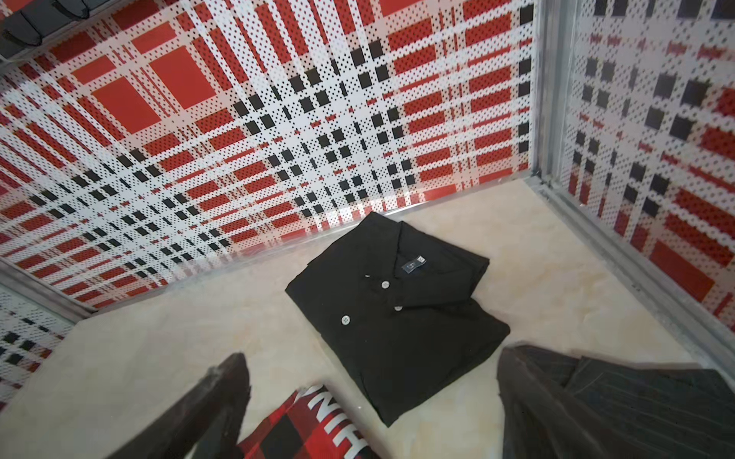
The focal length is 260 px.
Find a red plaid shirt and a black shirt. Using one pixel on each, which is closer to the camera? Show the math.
Red plaid shirt: pixel (307, 429), depth ≈ 28.3 cm
Black shirt: pixel (404, 327), depth ≈ 34.9 cm
Depths: 28.3 < 34.9
Answer: red plaid shirt
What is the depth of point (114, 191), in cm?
52.6
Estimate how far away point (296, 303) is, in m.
0.43
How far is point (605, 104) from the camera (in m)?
0.34
